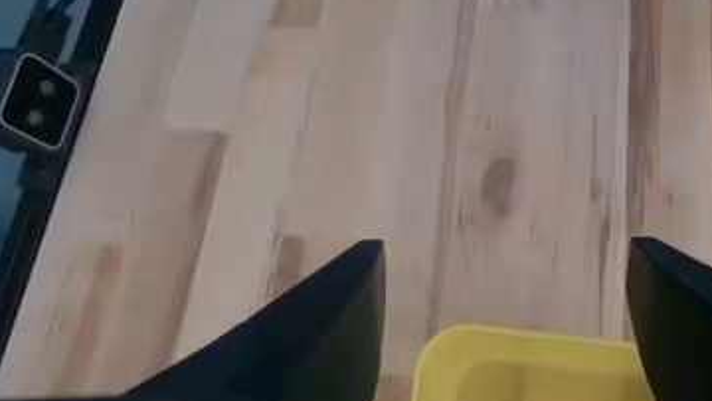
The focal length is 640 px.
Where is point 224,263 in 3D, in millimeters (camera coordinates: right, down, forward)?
(-67, 32, 349)

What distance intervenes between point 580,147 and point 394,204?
0.101 meters

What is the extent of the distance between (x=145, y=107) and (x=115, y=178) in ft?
0.146

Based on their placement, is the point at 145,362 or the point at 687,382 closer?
the point at 687,382

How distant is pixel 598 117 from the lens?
323mm

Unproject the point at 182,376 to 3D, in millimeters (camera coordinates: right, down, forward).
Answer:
(-16, 17, 66)

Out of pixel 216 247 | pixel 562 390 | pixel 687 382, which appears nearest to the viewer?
pixel 687 382

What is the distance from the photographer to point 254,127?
1.209 ft

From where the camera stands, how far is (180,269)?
13.93 inches

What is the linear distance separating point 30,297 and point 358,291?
333 millimetres

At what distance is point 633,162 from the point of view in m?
0.312

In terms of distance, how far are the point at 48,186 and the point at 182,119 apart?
0.273 feet

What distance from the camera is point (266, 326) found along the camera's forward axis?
0.076 metres

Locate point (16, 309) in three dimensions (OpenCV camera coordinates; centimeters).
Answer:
(-17.7, 5.7, 36.9)

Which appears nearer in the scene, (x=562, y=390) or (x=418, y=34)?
(x=562, y=390)

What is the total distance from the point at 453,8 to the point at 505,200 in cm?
11.9

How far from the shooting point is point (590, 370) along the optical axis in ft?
0.953

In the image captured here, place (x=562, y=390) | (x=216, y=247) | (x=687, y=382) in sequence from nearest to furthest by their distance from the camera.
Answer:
(x=687, y=382), (x=562, y=390), (x=216, y=247)

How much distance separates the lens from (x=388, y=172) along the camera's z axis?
13.48 inches

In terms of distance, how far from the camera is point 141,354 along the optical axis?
0.345 m

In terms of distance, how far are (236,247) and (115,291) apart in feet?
0.220

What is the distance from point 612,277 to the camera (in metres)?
0.300
